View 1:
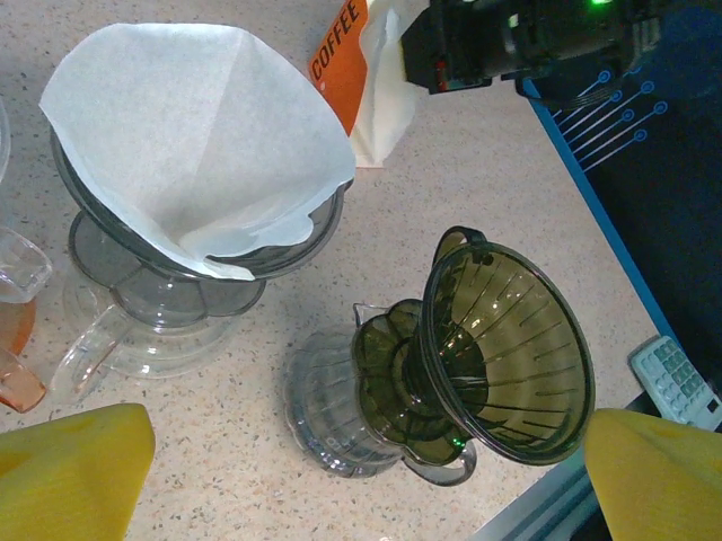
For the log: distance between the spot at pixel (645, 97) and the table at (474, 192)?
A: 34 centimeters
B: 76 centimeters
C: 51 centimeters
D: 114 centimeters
A: 34 centimeters

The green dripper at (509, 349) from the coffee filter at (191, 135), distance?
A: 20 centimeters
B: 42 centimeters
A: 20 centimeters

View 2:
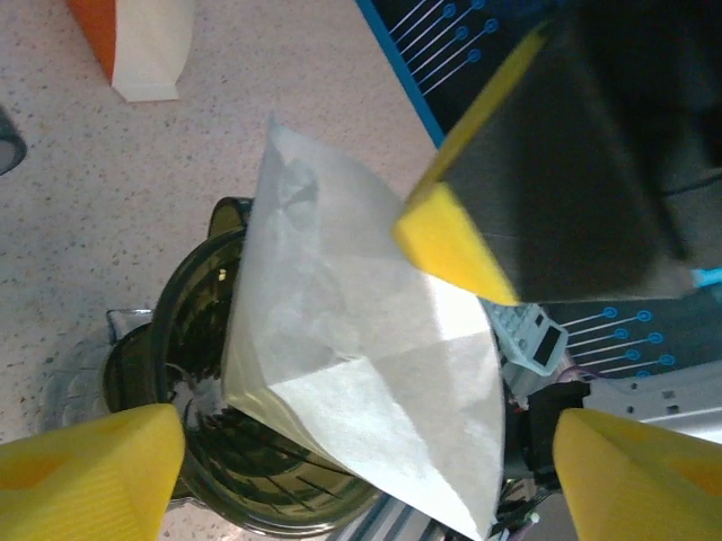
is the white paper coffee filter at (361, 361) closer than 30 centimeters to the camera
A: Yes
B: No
A: Yes

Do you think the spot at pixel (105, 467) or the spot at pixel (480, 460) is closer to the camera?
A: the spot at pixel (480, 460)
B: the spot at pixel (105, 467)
B: the spot at pixel (105, 467)

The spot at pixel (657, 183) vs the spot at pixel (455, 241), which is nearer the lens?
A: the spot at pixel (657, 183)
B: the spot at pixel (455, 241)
A: the spot at pixel (657, 183)

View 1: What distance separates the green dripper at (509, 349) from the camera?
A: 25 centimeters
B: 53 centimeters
A: 25 centimeters

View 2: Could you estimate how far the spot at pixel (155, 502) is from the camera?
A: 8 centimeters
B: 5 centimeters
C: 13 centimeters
A: 8 centimeters

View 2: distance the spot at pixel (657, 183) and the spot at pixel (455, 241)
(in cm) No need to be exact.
4 centimeters

